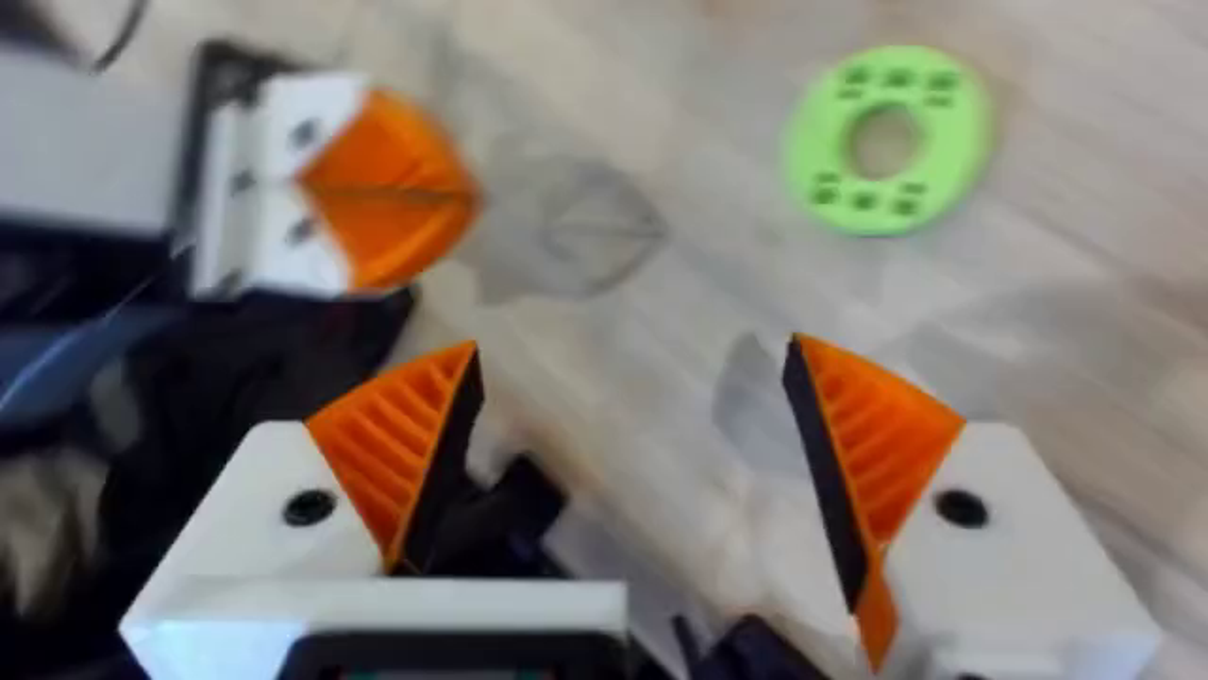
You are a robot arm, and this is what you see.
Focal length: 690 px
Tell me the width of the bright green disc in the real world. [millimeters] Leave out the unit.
87
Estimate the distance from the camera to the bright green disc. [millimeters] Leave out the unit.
340
